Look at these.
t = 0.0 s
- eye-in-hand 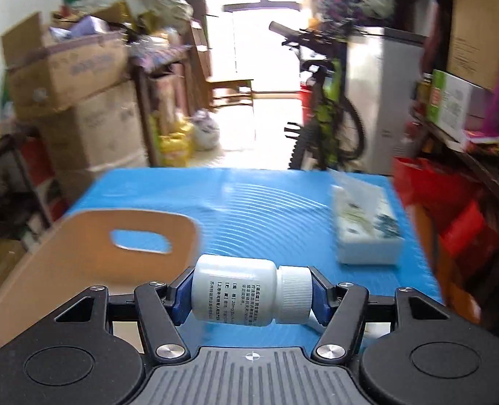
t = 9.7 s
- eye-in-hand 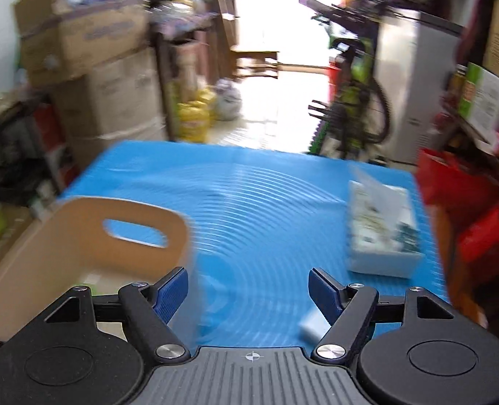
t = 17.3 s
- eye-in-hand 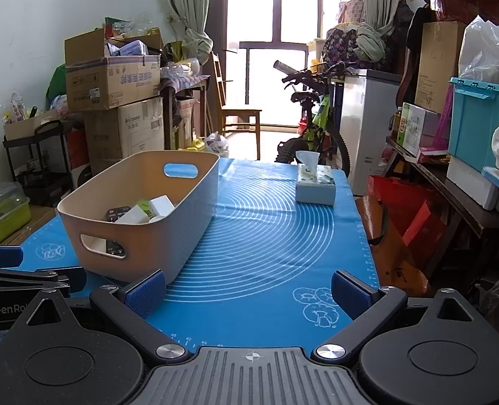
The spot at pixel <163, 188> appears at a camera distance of 60 centimeters.
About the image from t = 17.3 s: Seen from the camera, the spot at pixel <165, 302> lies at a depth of 35 centimeters.
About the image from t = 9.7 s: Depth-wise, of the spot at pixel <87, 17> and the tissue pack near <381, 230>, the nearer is the tissue pack near <381, 230>.
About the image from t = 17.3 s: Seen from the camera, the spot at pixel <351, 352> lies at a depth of 6 centimeters.
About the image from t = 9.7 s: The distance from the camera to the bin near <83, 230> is 30 centimeters.
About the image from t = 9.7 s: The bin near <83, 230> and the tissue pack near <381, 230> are 38 centimeters apart.
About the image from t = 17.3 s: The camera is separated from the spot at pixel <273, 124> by 345 centimeters.
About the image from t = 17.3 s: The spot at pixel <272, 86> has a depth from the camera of 327 centimeters.
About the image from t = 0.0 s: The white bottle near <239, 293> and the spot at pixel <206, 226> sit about 35 centimeters from each other.
